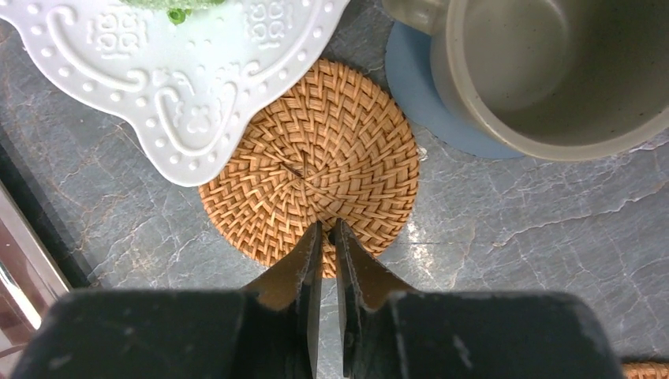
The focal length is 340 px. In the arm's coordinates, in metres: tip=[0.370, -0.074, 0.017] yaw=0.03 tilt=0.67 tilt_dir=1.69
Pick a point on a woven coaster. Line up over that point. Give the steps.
Woven coaster: at (321, 166)
Spot straight below the gripper: (329, 227)
Error right in the picture ≈ -0.003 m
Error up in the picture ≈ 0.028 m
Picture right, in the arm's axes = (cos(yaw), sin(yaw)) = (cos(0.03), sin(0.03)) = (1.000, 0.030)
Picture up, in the arm's axes = (-sin(yaw), cos(yaw)) = (-0.030, 1.000)
Move = error right * picture right + error up * picture up = -0.003 * (1.000, 0.030) + 0.028 * (-0.030, 1.000) = (-0.004, 0.028) m
Goal = tip + move = (0.370, -0.074) + (-0.004, 0.028) = (0.366, -0.046) m
Length of the move = sqrt((-0.004)^2 + 0.028^2) = 0.028 m
Lined up already (within 0.02 m)? 0.028 >= 0.02, so no
